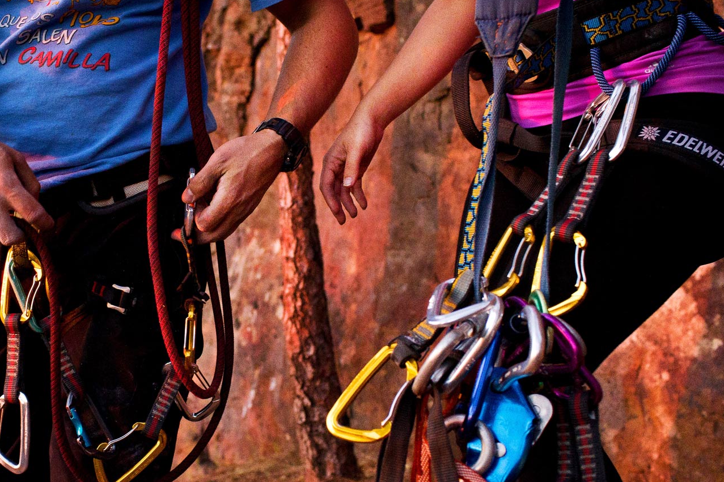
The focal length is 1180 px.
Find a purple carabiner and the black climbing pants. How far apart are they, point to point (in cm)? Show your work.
Purple carabiner: pixel (564, 346), depth ≈ 109.4 cm
Black climbing pants: pixel (621, 298), depth ≈ 120.1 cm
Gap in the image plane ≈ 9.2 cm
Depth gap = 120.1 - 109.4 = 10.7 cm
Total distance = √(gap in the image plane² + depth gap²) = √(9.2² + 10.7²) = 14.1 cm
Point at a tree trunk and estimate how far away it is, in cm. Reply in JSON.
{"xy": [309, 328], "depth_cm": 278.0}
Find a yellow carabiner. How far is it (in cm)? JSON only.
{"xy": [354, 392], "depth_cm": 103.9}
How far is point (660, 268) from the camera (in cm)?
122.1
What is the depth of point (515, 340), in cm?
108.5
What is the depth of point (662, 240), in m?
1.21
